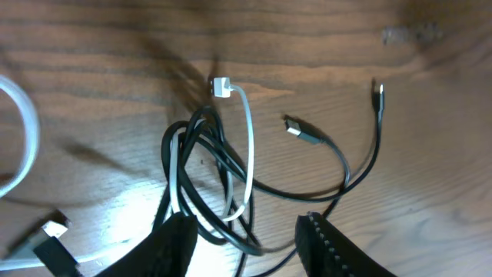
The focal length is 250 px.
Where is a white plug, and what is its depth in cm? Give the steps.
Location: (221, 83)
Edges: (222, 77), (222, 97)
Apparent size = 97 - 77 = 20 px
Physical size ≈ 1.4 cm
Distance = focal length * physical size / apparent size = 250 * 1.4 / 20 = 17.5 cm
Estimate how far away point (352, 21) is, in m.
0.226
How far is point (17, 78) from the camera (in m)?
0.155
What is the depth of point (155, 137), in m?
0.190
